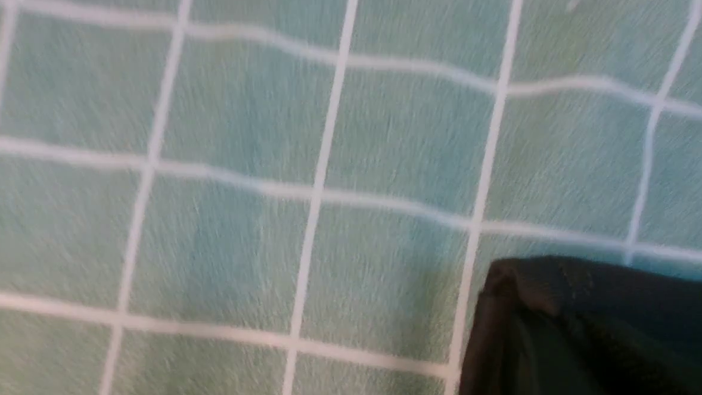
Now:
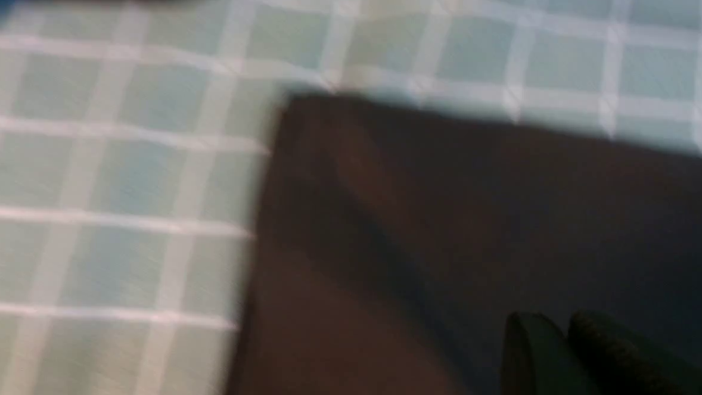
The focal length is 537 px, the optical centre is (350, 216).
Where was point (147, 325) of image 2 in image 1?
out of view
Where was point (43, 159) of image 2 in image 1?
[146, 241]
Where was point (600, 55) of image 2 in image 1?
out of view
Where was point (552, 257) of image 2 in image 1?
out of view
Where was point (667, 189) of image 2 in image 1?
out of view
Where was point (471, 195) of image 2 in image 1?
out of view
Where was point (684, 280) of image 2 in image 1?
out of view
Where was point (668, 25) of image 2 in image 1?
out of view
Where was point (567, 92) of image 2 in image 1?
out of view
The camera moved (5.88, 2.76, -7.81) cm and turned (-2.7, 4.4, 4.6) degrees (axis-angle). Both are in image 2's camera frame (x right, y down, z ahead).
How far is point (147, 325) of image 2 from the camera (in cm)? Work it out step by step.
In image 1: out of view, so can't triangulate
Estimated depth ≈ 21.3 cm
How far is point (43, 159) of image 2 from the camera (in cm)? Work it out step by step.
In image 1: (146, 241)
Lens distortion: small
With the camera's turn undone = (146, 241) rotated by (2.7, -4.4, -4.6) degrees = (100, 235)
Disparity in y = 235 − 159 = 76 px
Pixels from centre = 235 − 216 = 19 px
Depth = (focal length × move down − pixels from centre × move ahead) / disparity = (537 × 2.76 − 19 × (-7.81)) / 76 = (1482.12 − (-148.39)) / 76 = 1630.51 / 76 = 21.5 cm
